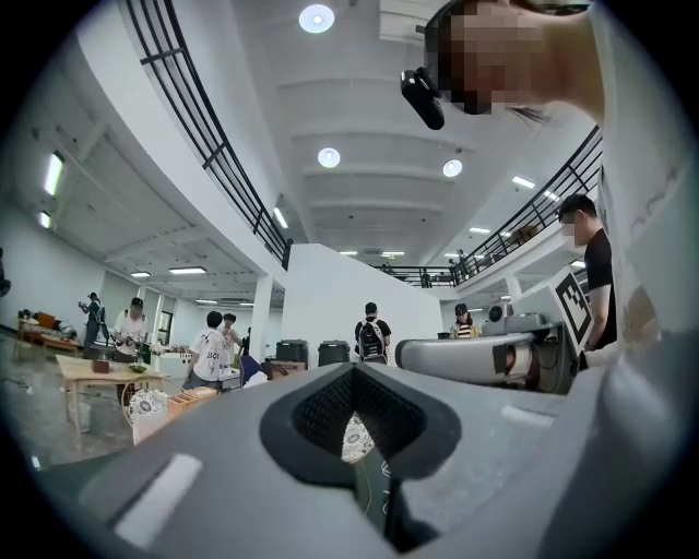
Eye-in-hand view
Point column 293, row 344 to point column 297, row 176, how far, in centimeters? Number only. 478
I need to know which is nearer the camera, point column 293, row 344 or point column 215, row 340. point column 215, row 340
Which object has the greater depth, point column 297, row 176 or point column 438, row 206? point column 438, row 206
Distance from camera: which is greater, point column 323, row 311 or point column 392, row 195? point column 392, row 195
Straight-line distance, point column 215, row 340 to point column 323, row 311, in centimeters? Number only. 243
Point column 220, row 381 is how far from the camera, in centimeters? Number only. 166
